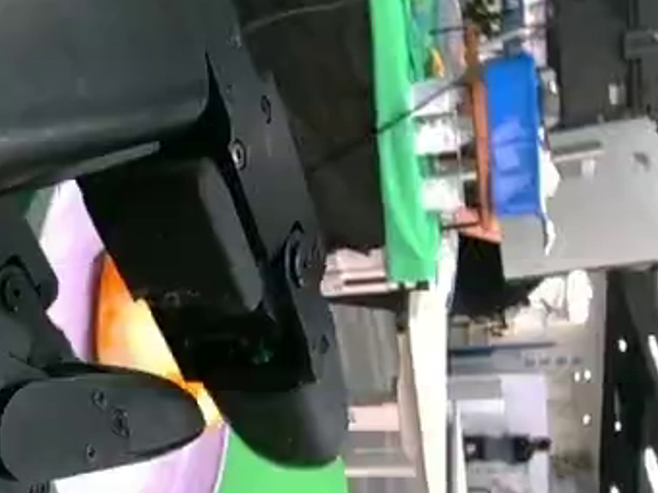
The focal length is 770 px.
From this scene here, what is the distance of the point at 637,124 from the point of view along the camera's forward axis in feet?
6.072

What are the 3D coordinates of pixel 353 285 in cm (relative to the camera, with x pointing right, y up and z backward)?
(3.6, -6.4, -124.3)

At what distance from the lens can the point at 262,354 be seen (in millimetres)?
139

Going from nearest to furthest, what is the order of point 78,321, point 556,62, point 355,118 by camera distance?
point 78,321 < point 355,118 < point 556,62

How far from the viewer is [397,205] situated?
1154 millimetres

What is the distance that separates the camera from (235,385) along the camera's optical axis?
0.140m

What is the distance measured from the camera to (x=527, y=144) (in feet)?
4.066

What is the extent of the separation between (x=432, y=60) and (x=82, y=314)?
1.200 m

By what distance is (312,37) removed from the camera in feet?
3.430

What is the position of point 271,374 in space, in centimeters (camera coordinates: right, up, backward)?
(-1.1, -2.4, -13.9)

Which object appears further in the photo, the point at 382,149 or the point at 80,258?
the point at 382,149

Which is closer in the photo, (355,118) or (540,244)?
(355,118)

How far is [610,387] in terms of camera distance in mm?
5400

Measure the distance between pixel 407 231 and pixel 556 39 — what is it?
1564mm

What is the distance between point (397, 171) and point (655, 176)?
0.773m

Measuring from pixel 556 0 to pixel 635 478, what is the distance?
12.851 feet

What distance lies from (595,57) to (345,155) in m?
1.614

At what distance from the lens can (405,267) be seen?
3.952ft

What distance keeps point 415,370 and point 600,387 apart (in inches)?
175.16

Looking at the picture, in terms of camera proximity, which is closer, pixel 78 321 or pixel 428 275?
pixel 78 321

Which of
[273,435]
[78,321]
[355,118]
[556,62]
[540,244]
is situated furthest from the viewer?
[556,62]

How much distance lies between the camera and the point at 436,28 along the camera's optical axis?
1517mm

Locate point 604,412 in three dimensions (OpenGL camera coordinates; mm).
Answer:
(1868, -1153, -5401)
